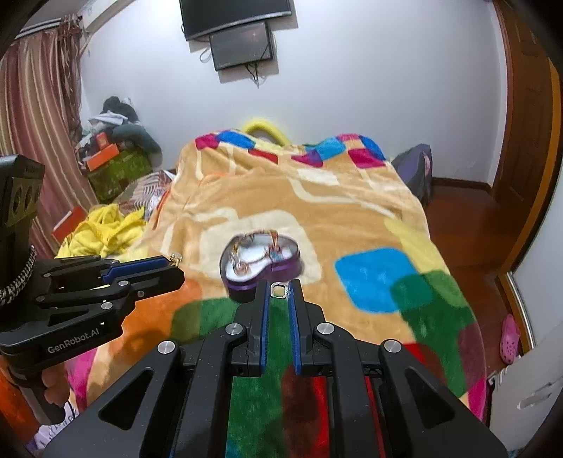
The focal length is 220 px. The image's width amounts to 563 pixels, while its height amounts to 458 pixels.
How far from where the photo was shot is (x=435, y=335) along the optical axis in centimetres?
16.1

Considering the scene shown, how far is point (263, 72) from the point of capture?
3.761ft

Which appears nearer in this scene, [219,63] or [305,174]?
[305,174]

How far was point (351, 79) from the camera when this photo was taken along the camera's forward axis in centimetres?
108.7

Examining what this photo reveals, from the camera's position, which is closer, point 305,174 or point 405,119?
point 305,174

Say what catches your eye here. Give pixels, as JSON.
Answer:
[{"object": "small silver ring", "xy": [278, 290]}, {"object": "screen", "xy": [243, 43]}]

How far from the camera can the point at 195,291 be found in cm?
26.3

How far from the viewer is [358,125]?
1.29 meters

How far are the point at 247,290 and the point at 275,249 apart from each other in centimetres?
7.2

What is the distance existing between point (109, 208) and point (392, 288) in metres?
0.87

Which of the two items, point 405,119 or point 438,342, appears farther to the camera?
point 405,119

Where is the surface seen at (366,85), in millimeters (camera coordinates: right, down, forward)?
(602, -968, 1088)

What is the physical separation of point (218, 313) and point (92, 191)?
6.528 ft

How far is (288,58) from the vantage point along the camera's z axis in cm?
106.2

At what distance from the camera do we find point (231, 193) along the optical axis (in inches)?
16.46

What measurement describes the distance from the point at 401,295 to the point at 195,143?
757 millimetres

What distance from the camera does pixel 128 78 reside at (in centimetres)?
117.1

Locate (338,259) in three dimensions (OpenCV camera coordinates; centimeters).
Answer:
(8.3, 3.4, 27.3)
